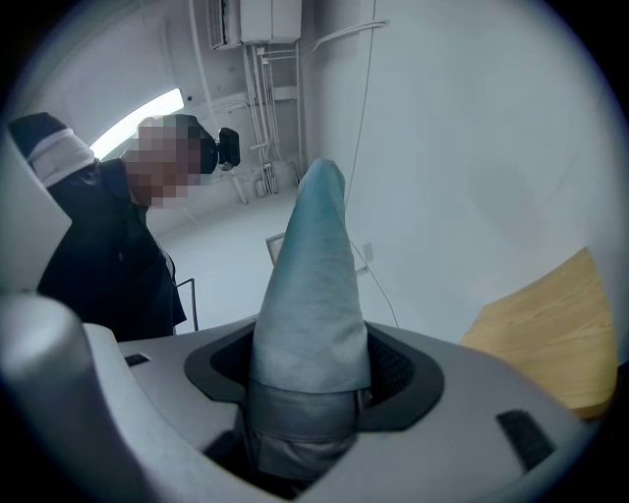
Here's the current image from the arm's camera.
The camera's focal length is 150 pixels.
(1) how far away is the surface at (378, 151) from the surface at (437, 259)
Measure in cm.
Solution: 83
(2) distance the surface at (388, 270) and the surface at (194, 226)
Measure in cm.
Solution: 250
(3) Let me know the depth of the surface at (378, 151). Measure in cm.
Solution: 89
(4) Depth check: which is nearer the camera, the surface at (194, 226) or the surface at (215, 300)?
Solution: surface at (215, 300)
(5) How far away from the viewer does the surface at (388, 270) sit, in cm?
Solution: 127
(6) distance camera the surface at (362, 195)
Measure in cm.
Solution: 126
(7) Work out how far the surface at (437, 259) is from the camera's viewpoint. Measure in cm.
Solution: 78
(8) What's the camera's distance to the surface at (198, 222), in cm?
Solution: 180
